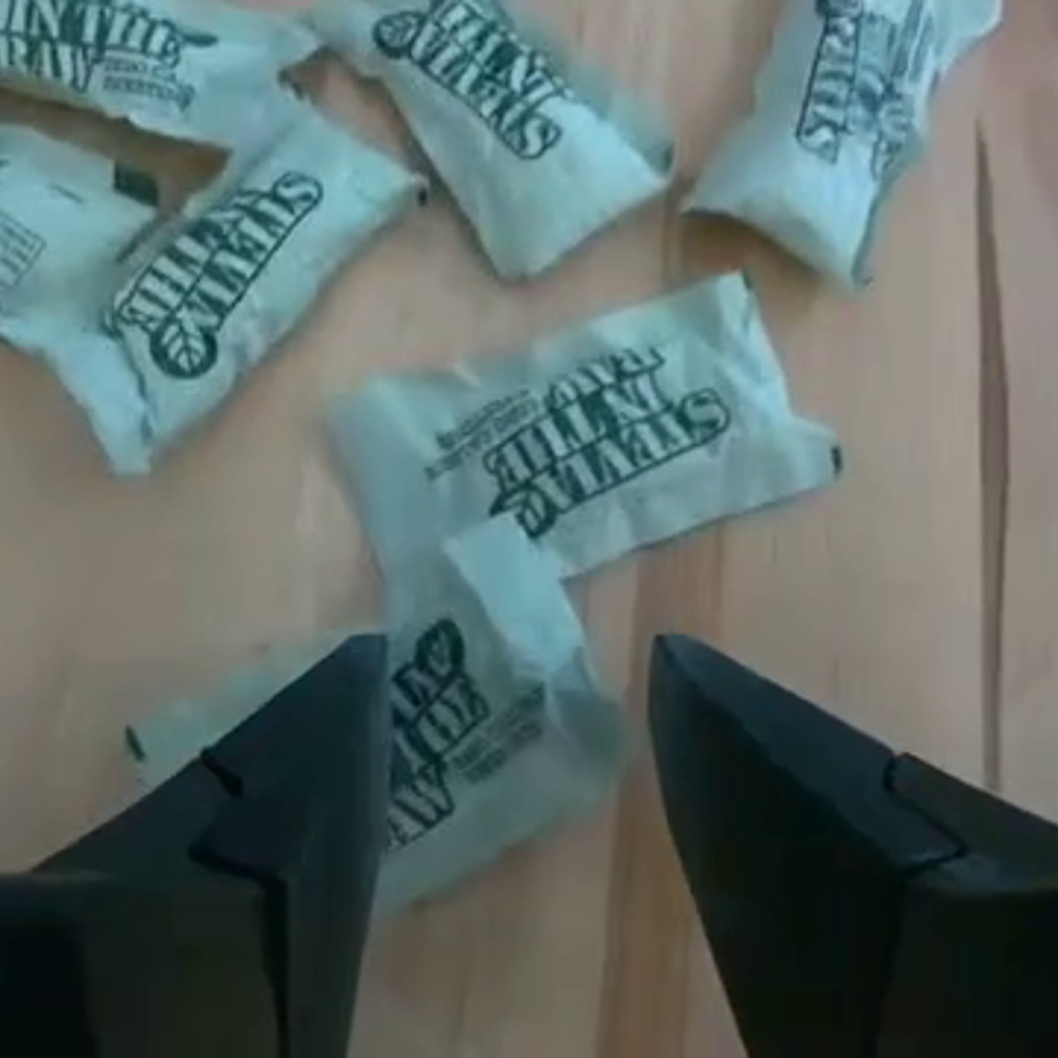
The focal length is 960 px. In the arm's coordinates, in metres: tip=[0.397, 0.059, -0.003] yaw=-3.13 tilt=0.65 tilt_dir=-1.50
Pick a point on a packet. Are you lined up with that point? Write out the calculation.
Packet: at (812, 163)
Where the gripper would land if it went straight down: (542, 688)
Offset right in the picture ≈ 0.037 m
Offset up in the picture ≈ 0.067 m
Picture right, in the arm's axes = (cos(yaw), sin(yaw)) = (cos(-3.13), sin(-3.13)) = (-1.000, -0.012)
Picture up, in the arm's axes = (-sin(yaw), cos(yaw)) = (0.012, -1.000)
Move = offset right × picture right + offset up × picture up = 0.037 × (-1.000, -0.012) + 0.067 × (0.012, -1.000) = (-0.036, -0.067) m
New position = tip + move = (0.397, 0.059) + (-0.036, -0.067) = (0.361, -0.008) m
Distance to move = √((-0.036)² + (-0.067)²) = 0.076 m
Lined up (within 0.02 m)? 0.076 ≥ 0.02, so no
